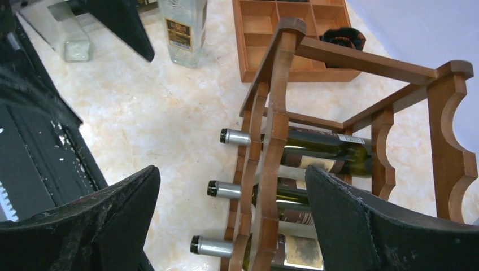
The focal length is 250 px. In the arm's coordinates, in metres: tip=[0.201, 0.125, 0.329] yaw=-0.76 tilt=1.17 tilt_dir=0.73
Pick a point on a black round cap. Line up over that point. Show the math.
Black round cap: pixel (195, 240)
Where the gripper would land: (205, 198)
Error right in the picture ≈ -0.015 m
Error up in the picture ≈ -0.068 m
Picture right, in the arm's axes = (cos(yaw), sin(yaw)) = (cos(-0.76), sin(-0.76)) = (0.725, -0.689)
Picture up, in the arm's axes = (-sin(yaw), cos(yaw)) = (0.689, 0.725)
Move = error right · picture right + error up · picture up = -0.015 · (0.725, -0.689) + (-0.068) · (0.689, 0.725) = (-0.058, -0.039) m
Goal = tip + move = (0.201, 0.125) + (-0.058, -0.039) = (0.143, 0.086) m
Length of the move = √((-0.058)² + (-0.039)²) = 0.070 m
Lined up before moving (within 0.02 m)? 0.070 ≥ 0.02, so no
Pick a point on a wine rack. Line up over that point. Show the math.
Wine rack: pixel (436, 84)
Where the gripper would land: (205, 198)
Error right in the picture ≈ 0.265 m
Error up in the picture ≈ 0.126 m
Picture right, in the arm's axes = (cos(yaw), sin(yaw)) = (cos(-0.76), sin(-0.76)) = (0.725, -0.689)
Picture up, in the arm's axes = (-sin(yaw), cos(yaw)) = (0.689, 0.725)
Move = error right · picture right + error up · picture up = 0.265 · (0.725, -0.689) + 0.126 · (0.689, 0.725) = (0.279, -0.091) m
Goal = tip + move = (0.201, 0.125) + (0.279, -0.091) = (0.480, 0.034) m
Length of the move = √(0.279² + (-0.091)²) = 0.293 m
Lined up before moving (within 0.02 m)? 0.293 ≥ 0.02, so no
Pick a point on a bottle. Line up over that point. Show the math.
Bottle: pixel (298, 256)
Where the gripper would land: (205, 198)
Error right in the picture ≈ 0.141 m
Error up in the picture ≈ -0.090 m
Picture right, in the arm's axes = (cos(yaw), sin(yaw)) = (cos(-0.76), sin(-0.76)) = (0.725, -0.689)
Picture up, in the arm's axes = (-sin(yaw), cos(yaw)) = (0.689, 0.725)
Move = error right · picture right + error up · picture up = 0.141 · (0.725, -0.689) + (-0.090) · (0.689, 0.725) = (0.040, -0.162) m
Goal = tip + move = (0.201, 0.125) + (0.040, -0.162) = (0.241, -0.037) m
Length of the move = √(0.040² + (-0.162)²) = 0.167 m
Lined up before moving (within 0.02 m)? 0.167 ≥ 0.02, so no
